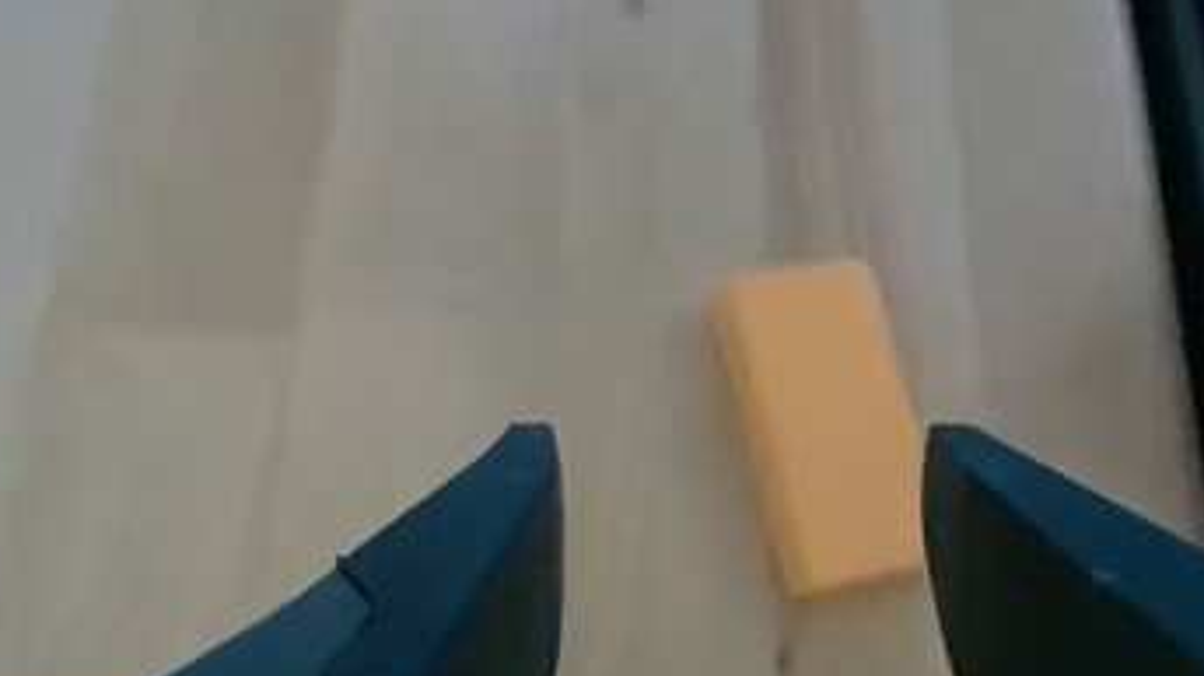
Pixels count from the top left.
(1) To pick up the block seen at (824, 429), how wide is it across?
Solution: 3.4 centimetres
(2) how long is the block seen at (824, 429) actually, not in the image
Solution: 6.4 centimetres
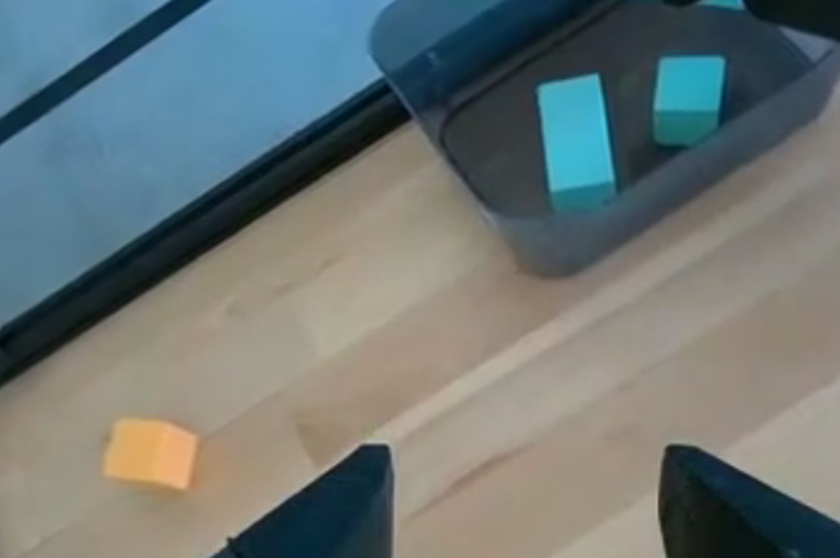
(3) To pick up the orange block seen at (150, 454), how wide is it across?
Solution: 4.3 centimetres
